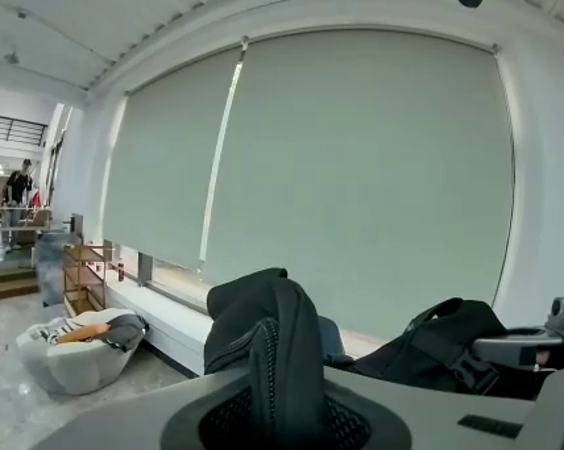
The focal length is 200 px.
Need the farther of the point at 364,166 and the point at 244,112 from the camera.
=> point at 244,112
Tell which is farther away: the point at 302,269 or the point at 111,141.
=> point at 111,141
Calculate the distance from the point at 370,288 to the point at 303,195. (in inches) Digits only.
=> 23.7
